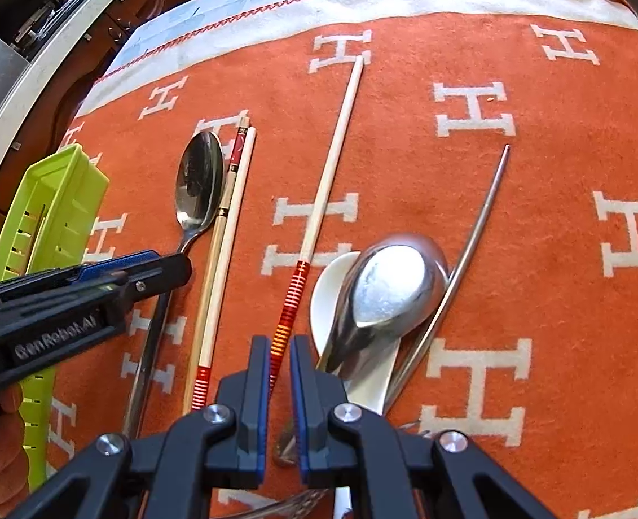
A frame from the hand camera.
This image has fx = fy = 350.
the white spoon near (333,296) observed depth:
15.3 cm
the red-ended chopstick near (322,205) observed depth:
17.7 cm
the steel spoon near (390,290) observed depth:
13.3 cm
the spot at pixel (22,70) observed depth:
32.8 cm
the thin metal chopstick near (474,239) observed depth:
14.7 cm
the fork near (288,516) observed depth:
12.5 cm
